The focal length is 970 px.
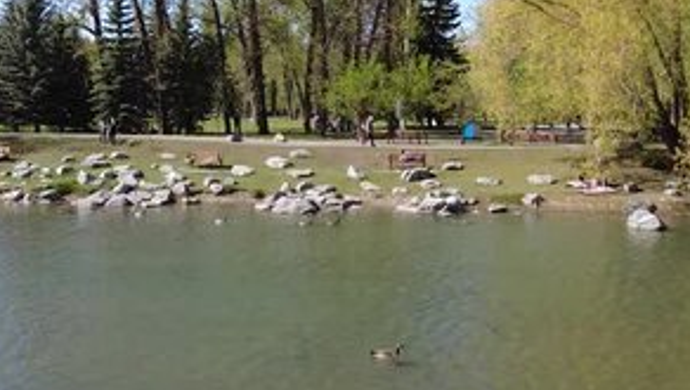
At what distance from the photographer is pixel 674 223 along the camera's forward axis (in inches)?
1179

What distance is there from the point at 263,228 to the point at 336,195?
18.5 ft

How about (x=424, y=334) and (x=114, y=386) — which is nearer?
(x=114, y=386)

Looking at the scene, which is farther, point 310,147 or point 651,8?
point 310,147

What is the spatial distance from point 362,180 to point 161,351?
842 inches

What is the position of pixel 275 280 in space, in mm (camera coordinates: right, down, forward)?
(-1534, 1861, 21786)

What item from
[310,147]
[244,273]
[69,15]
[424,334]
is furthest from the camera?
[69,15]

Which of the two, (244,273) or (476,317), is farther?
(244,273)

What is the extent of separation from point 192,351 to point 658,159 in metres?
24.7

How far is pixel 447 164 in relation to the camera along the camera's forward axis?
3883 cm

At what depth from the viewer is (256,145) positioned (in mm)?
44252

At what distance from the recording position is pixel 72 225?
31.1m

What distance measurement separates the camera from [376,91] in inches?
2087

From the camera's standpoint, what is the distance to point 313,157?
4178 centimetres

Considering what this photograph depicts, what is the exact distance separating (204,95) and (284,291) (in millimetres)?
41176

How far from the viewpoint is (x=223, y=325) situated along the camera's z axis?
17.9 m

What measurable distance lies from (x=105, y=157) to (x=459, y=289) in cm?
2576

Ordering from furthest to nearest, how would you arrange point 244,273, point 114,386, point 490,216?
point 490,216 > point 244,273 > point 114,386

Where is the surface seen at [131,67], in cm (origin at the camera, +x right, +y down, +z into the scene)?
(-1246, -746, 5673)

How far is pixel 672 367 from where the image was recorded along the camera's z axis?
1507 centimetres

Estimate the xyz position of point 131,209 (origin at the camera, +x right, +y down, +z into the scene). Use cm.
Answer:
(-763, 48, 3514)

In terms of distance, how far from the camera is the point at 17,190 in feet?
127

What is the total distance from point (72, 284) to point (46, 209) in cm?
1449
